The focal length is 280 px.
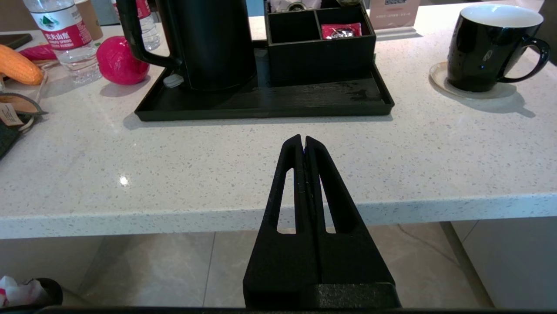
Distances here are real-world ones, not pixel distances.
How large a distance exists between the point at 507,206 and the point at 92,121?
540mm

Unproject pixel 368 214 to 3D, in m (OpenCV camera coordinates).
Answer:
(0.092, 0.054, 0.290)

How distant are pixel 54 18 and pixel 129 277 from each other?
42.61 inches

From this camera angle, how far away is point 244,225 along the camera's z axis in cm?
29.8

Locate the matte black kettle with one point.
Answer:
(208, 41)

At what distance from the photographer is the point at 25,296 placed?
75.0 cm

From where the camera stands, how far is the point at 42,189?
1.056ft

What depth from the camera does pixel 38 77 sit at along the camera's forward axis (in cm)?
49.5

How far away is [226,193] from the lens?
0.301 meters

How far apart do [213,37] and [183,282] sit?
1.069 meters

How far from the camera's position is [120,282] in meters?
1.180

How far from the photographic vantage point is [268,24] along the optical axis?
462 mm

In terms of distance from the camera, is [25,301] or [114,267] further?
[114,267]

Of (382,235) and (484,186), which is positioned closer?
(484,186)

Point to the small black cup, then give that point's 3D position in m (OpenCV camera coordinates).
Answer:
(490, 46), at (0.274, -0.149, 0.363)

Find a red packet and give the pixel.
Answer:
[340, 31]

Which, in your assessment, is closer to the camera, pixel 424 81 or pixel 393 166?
pixel 393 166

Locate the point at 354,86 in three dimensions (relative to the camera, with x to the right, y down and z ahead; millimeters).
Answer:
(118, -117, 441)

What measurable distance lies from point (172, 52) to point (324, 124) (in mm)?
248

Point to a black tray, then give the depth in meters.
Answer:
(260,102), 0.421 meters

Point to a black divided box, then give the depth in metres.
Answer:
(320, 41), 0.425 metres

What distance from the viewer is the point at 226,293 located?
113.0 centimetres

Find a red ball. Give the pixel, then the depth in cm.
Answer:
(122,61), 44.6 cm
